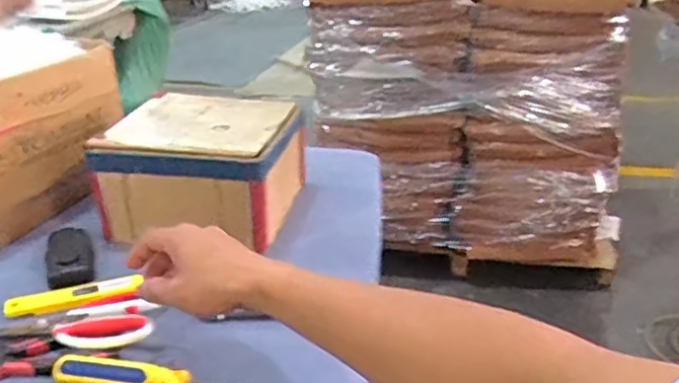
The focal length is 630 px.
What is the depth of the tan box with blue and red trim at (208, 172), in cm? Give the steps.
Endpoints: (87, 165), (304, 165)
Real size ≈ 28.7 cm
Size in the image = 304 − 87 = 217 px
Depth = focal length × real size ÷ size in the image = 630 × 28.7 ÷ 217 = 83.3 cm
